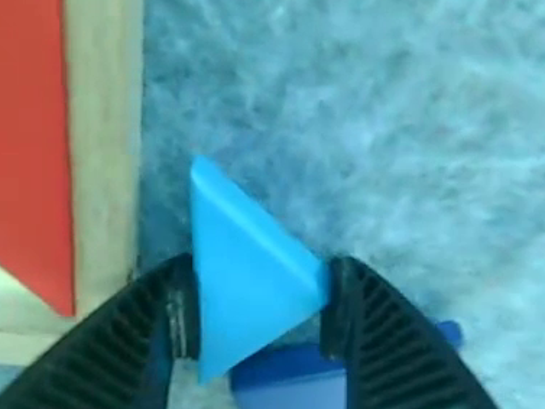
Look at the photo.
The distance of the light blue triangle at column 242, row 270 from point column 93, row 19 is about 48 millimeters.
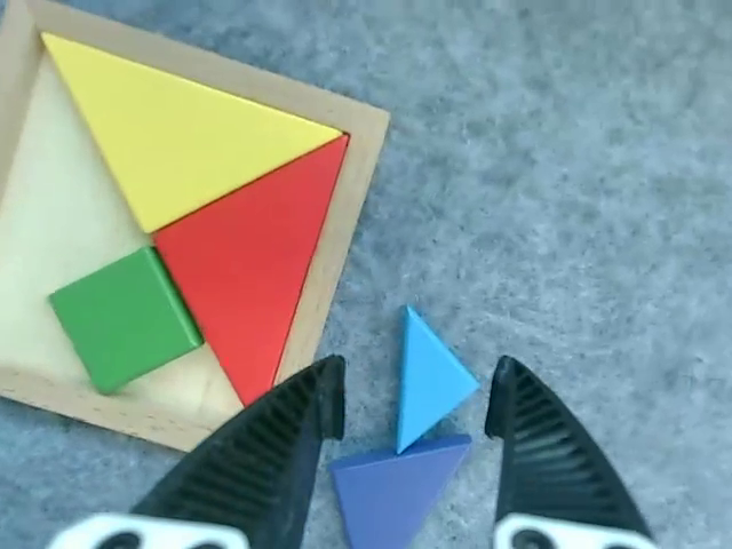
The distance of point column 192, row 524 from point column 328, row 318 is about 103 millimeters.
